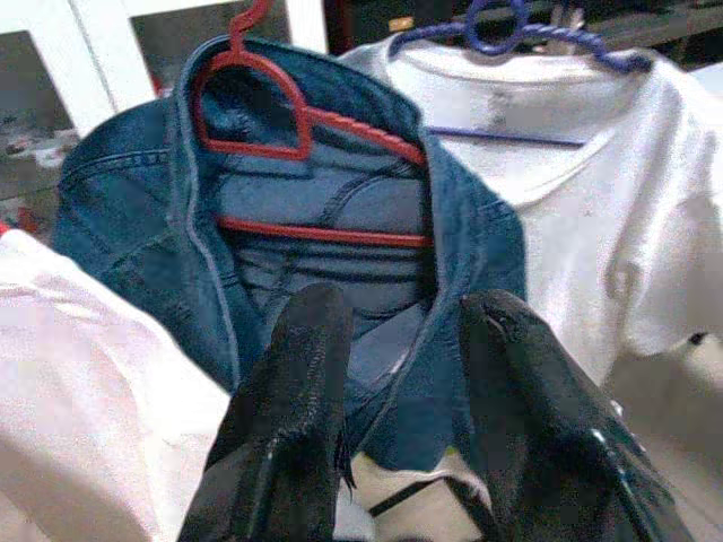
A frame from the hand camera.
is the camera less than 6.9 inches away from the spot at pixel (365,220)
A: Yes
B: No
B
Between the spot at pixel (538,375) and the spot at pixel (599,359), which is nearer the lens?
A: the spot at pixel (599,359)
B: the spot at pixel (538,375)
B
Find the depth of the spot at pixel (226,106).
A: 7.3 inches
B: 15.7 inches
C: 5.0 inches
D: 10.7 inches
D
